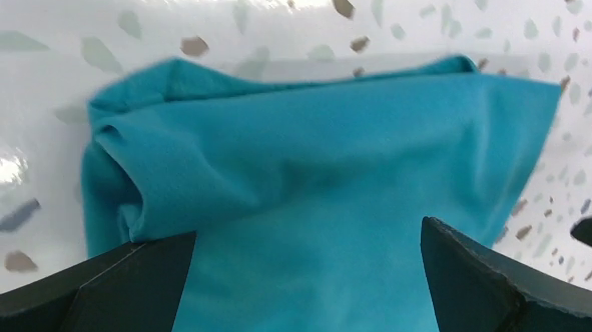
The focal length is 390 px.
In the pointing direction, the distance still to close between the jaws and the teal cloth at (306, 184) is 1.9 centimeters.
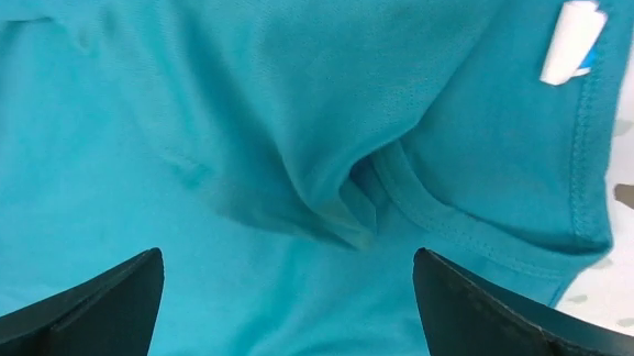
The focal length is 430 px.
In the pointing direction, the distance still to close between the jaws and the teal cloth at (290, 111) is 6.0 centimeters.
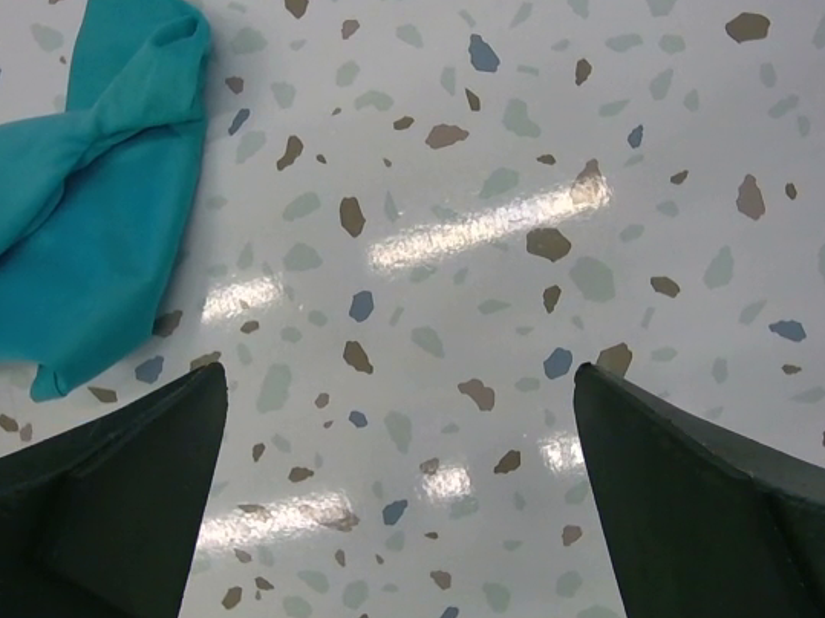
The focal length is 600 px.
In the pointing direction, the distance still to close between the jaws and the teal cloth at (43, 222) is 14.9 centimeters.
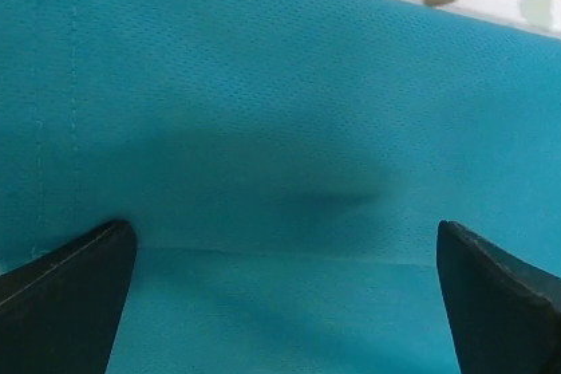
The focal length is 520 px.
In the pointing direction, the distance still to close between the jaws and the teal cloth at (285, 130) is 2.2 centimeters.
